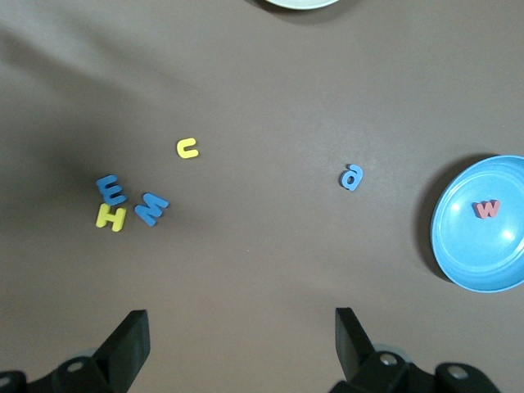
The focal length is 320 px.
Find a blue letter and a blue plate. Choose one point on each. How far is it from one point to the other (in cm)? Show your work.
Blue letter: at (150, 212), depth ≈ 40.8 cm
Blue plate: at (479, 251), depth ≈ 46.1 cm
Gap across the image ≈ 46.7 cm
Depth gap = 46.1 - 40.8 = 5.3 cm
Total distance = sqrt(gap across the image^2 + depth gap^2) = sqrt(46.7^2 + 5.3^2) = 47.0 cm
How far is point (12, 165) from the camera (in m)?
0.390
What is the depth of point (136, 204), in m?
0.412
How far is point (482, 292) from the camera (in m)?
0.448
